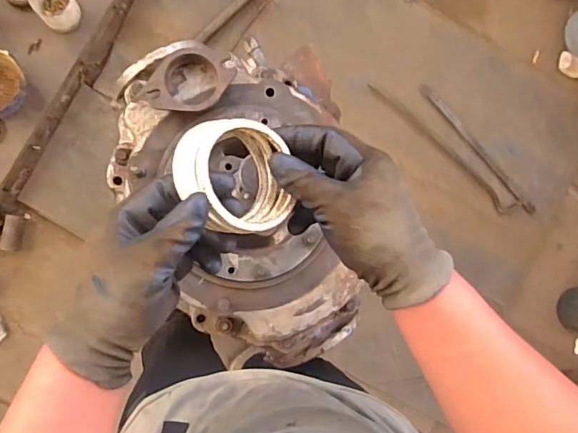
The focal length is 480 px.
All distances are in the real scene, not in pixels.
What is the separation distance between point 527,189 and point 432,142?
0.359 meters

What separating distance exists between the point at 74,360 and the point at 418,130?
53.97 inches

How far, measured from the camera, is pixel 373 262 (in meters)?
0.369

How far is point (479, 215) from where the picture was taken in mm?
1575

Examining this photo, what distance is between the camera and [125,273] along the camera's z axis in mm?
325

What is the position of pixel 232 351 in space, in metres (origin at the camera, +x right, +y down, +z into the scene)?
(-0.177, 0.415, 1.444)

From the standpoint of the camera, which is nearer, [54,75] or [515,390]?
[515,390]

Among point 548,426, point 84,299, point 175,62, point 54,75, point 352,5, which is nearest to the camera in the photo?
point 84,299

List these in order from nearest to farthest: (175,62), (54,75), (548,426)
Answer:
(548,426) → (175,62) → (54,75)

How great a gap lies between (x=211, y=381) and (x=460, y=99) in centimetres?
123.8

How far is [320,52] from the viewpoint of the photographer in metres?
1.505

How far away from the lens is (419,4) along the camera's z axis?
152.6 cm

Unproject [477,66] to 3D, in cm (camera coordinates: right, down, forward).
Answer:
(59.0, -47.1, 154.2)

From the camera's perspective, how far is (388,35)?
4.931 feet

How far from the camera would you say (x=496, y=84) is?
5.115 feet

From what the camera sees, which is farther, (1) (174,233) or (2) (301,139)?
(2) (301,139)

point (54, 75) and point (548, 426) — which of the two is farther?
point (54, 75)

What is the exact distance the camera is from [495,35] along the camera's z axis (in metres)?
1.599

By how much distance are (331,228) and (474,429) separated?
203mm

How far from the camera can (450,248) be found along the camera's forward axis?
1560mm

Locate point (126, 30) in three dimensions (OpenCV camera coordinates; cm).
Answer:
(-47.9, -54.5, 140.5)

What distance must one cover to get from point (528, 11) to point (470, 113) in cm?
36.7

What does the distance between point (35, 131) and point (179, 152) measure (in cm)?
115.0
